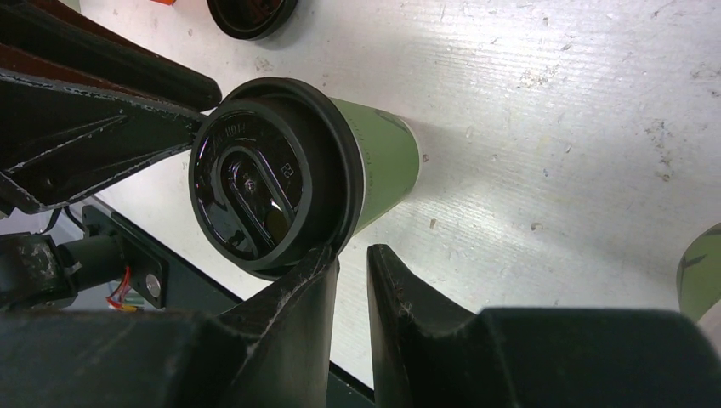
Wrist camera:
What's the depth to the spot at pixel <201, 36>? In centimetres, please. Use a full sentence.
Answer: The spot at pixel <201, 36> appears at a camera distance of 33.6 centimeters.
Give me the range from the camera to the spot at pixel <189, 118>. In centimetres, please. Use a full sentence.
Answer: The depth of the spot at pixel <189, 118> is 16.0 centimeters.
What's the camera's distance to the spot at pixel <102, 59>? In centimetres, please. Use a full sentence.
Answer: From the viewpoint of this photo, the spot at pixel <102, 59> is 16.4 centimeters away.
Who's farther from the camera here, the spot at pixel <633, 265> or the spot at pixel <343, 212>? Use a full sentence.
Answer: Of the spot at pixel <633, 265> and the spot at pixel <343, 212>, the one farther from the camera is the spot at pixel <633, 265>.
